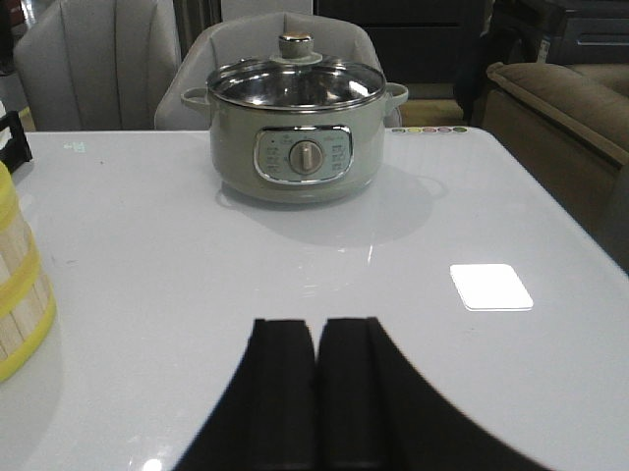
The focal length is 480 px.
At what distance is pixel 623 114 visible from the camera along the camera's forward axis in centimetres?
114.4

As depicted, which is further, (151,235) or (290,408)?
(151,235)

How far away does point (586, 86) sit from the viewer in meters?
1.320

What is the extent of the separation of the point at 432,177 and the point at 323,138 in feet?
0.762

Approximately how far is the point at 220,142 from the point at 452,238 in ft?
1.034

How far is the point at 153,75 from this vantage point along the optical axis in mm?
1370

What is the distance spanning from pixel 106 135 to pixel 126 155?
0.105m

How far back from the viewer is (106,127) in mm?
1530

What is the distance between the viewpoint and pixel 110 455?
0.349 metres

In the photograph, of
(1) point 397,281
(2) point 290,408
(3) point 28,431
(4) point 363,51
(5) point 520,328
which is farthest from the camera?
(4) point 363,51

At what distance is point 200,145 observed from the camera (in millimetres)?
826

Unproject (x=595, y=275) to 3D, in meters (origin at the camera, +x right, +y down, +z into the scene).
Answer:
(0.310, 0.056, 0.533)

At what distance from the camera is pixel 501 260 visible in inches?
21.80

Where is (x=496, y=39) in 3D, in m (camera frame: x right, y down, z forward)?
(0.817, -0.814, 2.150)

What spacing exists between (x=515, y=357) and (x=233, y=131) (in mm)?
397

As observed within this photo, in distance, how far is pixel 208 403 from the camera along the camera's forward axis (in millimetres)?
384

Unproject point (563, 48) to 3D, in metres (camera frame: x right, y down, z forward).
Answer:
(0.872, -0.608, 1.688)

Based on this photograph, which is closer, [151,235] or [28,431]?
[28,431]

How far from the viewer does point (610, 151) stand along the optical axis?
1110 mm

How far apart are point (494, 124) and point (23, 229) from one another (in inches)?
61.52

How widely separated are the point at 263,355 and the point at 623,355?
44.8cm

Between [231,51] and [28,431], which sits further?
[231,51]

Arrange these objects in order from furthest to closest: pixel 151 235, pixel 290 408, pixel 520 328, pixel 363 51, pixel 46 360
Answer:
1. pixel 363 51
2. pixel 151 235
3. pixel 520 328
4. pixel 46 360
5. pixel 290 408
